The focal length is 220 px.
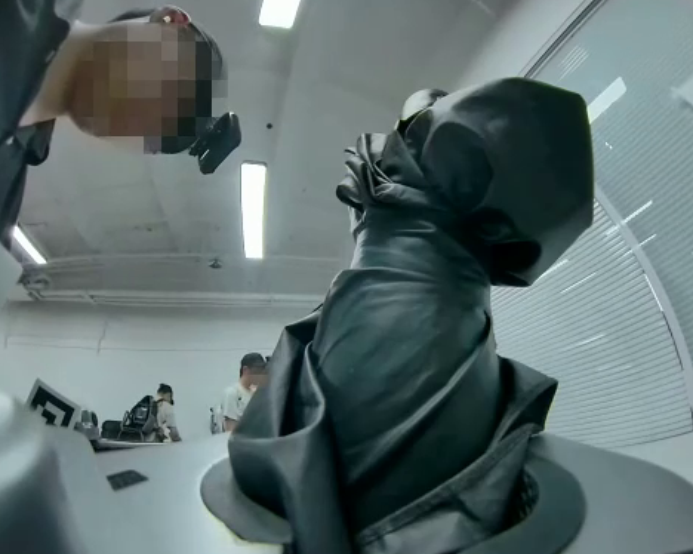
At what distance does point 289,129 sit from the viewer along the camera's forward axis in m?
2.08

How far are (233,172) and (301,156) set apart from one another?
0.79 meters

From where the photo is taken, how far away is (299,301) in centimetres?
309.9

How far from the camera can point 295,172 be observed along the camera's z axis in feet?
8.12

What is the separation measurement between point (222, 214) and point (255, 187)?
4.623 feet

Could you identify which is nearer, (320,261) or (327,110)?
(327,110)

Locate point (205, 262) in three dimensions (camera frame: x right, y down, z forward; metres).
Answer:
(-1.591, -0.189, 2.436)

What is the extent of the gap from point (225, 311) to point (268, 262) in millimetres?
936

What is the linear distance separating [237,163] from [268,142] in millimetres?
427

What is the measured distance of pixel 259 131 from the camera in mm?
2075

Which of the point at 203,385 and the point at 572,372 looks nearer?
the point at 572,372

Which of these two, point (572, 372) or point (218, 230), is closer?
point (572, 372)

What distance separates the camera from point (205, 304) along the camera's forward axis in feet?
9.07

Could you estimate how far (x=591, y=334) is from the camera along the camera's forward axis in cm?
45.7

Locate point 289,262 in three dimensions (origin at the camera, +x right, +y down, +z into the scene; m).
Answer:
(-0.732, -0.186, 2.941)

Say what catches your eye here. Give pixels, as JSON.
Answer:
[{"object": "umbrella", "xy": [412, 368]}]

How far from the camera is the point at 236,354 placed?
270.4 cm

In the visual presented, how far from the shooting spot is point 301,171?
2.47 m
